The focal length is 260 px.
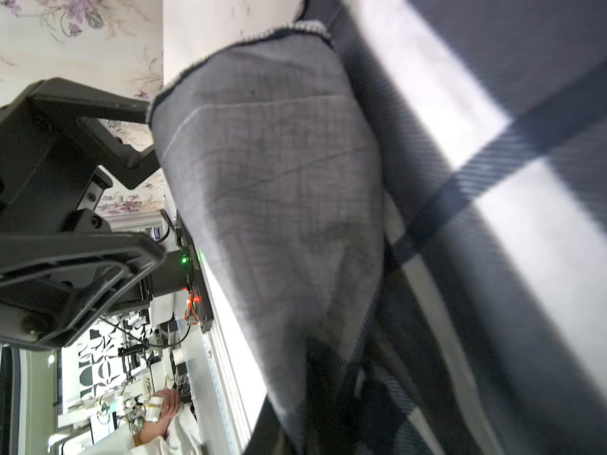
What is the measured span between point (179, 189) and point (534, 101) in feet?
0.283

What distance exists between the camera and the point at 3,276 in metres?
0.087

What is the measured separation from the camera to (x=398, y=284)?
0.094m

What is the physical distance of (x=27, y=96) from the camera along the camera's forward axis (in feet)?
0.407

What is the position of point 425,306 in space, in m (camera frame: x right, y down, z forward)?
(0.040, 0.025, 0.087)

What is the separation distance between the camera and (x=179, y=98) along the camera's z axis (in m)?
0.070

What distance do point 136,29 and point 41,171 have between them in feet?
1.303

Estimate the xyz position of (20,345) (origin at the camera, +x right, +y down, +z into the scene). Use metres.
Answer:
(-0.121, 0.047, 0.102)

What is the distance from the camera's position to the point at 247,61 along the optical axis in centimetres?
7.0

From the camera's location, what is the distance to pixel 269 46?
7.1 centimetres

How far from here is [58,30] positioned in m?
0.355

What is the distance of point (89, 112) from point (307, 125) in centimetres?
14.1

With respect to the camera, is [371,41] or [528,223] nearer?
[528,223]

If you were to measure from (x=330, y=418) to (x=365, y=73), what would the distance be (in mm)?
95

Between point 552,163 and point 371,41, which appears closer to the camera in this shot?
point 552,163

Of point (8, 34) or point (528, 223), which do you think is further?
point (8, 34)

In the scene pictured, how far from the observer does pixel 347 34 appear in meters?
0.086
